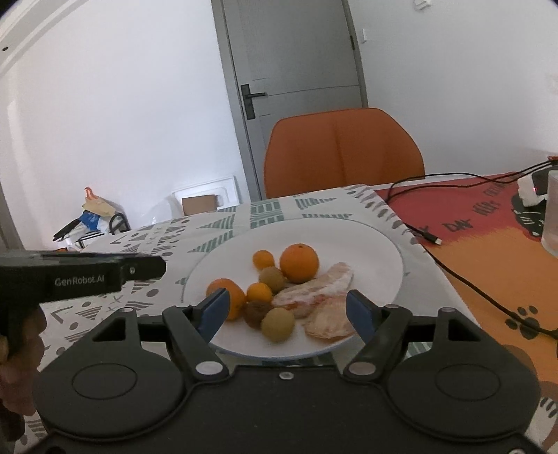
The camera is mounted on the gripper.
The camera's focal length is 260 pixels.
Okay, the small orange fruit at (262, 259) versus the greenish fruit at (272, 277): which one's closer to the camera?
the greenish fruit
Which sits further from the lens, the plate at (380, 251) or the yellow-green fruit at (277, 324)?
the plate
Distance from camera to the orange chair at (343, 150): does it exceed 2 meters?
no
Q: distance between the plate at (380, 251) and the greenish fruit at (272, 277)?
0.109 meters
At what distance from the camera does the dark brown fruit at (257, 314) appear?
0.210 meters
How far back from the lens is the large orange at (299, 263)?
0.253 meters
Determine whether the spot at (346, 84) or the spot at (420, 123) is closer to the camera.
the spot at (420, 123)
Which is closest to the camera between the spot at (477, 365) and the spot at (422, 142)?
the spot at (477, 365)
